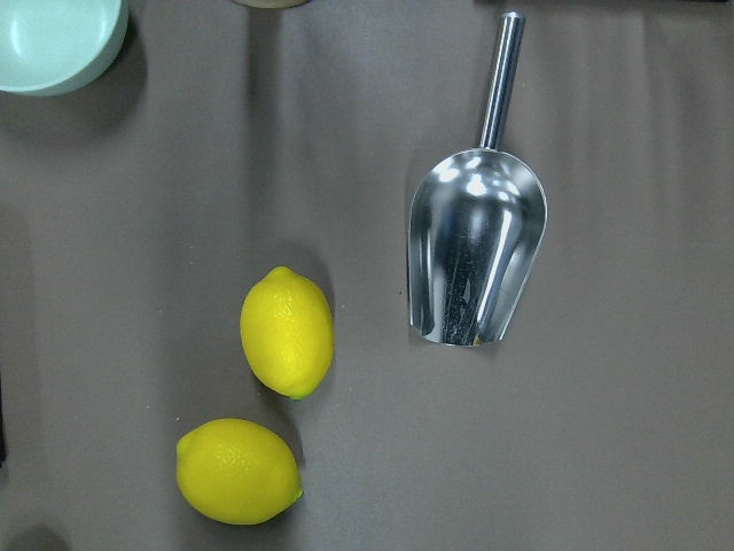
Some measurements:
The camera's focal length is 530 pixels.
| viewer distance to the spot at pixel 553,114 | 41.7 centimetres. |
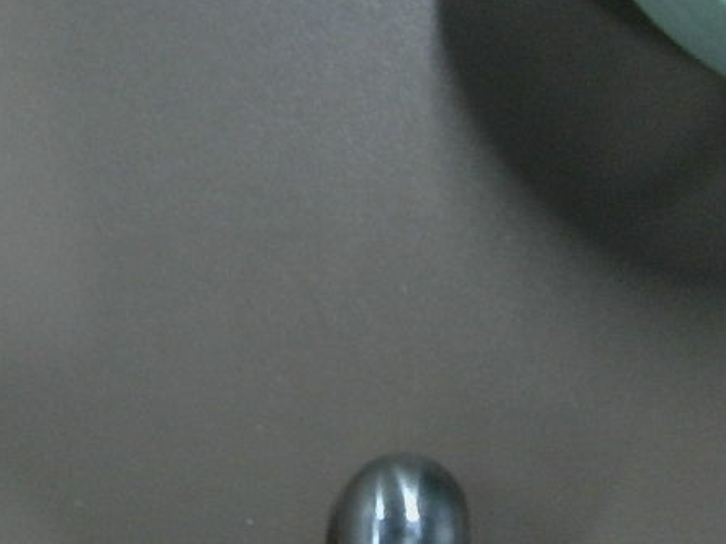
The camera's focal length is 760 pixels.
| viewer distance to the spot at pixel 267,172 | 15.6 centimetres. |
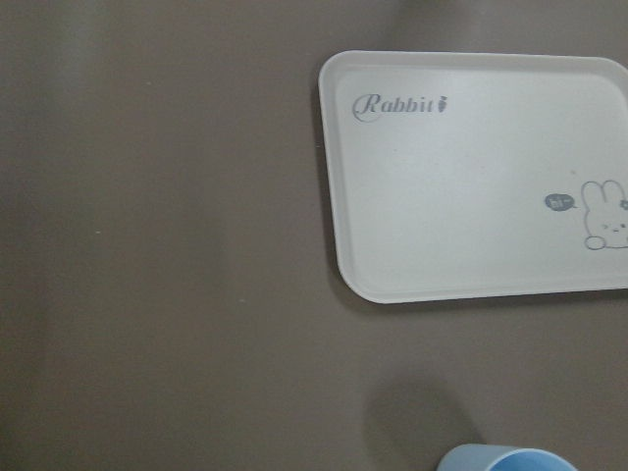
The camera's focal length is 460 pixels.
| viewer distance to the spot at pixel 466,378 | 34.7 centimetres. |
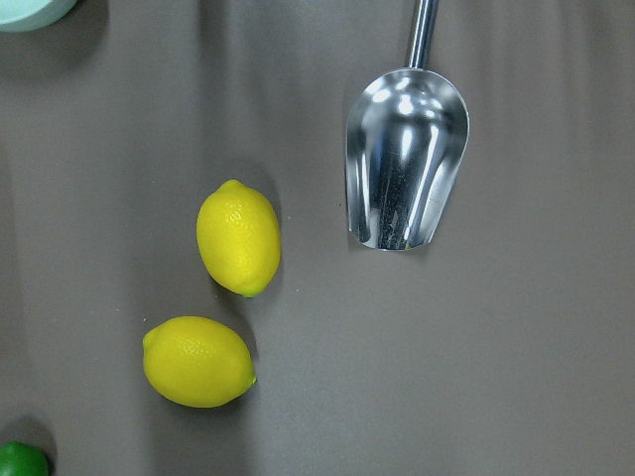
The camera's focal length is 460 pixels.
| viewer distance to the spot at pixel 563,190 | 40.5 centimetres. |
